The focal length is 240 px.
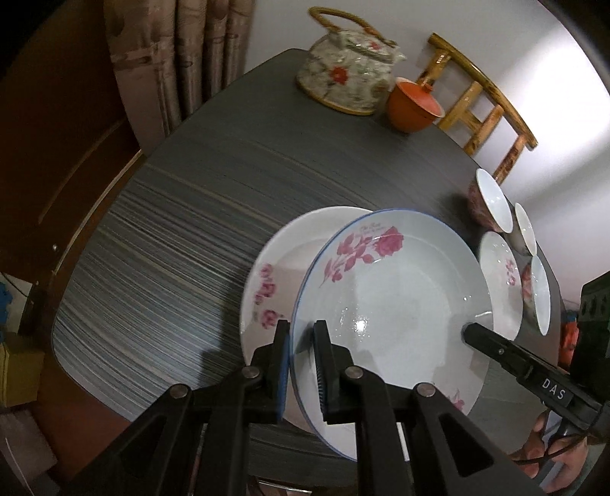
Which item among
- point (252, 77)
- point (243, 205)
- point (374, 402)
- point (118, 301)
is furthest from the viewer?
point (252, 77)

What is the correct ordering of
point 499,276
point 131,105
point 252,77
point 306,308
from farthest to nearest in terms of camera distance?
point 131,105 > point 499,276 > point 252,77 > point 306,308

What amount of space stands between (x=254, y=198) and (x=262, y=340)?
0.399 ft

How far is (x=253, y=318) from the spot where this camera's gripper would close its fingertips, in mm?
34

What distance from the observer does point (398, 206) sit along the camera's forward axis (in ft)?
0.823

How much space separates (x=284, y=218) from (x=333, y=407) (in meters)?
0.166

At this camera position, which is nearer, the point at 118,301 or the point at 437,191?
the point at 118,301

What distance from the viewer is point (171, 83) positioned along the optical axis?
0.408 m

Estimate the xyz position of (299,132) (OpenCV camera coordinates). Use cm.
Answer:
(-0.2, -15.0, 23.9)

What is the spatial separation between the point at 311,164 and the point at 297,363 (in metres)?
0.196

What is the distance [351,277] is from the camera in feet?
0.481

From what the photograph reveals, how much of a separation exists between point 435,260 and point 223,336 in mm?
173

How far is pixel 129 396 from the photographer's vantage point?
125mm

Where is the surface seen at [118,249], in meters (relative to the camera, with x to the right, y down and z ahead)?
(-0.153, -0.012, 0.153)

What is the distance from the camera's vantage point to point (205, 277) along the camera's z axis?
171 mm

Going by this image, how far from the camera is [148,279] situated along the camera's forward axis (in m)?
0.156

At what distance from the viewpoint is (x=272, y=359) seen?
89 millimetres

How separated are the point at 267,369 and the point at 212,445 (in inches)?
1.67

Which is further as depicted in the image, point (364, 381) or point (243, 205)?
point (243, 205)

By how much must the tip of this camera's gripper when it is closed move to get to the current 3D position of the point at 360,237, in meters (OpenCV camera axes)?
(0.037, -0.050, 0.010)

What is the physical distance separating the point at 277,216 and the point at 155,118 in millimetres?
623

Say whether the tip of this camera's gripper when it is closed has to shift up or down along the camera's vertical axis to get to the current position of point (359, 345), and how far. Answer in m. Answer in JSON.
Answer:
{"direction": "down", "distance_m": 0.019}

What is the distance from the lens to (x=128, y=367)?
132 mm

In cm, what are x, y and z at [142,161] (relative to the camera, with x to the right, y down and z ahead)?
(-61.2, -39.4, 68.7)

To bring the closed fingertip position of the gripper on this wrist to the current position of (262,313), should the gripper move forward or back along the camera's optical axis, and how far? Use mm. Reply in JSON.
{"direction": "forward", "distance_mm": 23}

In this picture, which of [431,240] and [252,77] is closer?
[431,240]

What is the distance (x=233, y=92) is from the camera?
231mm
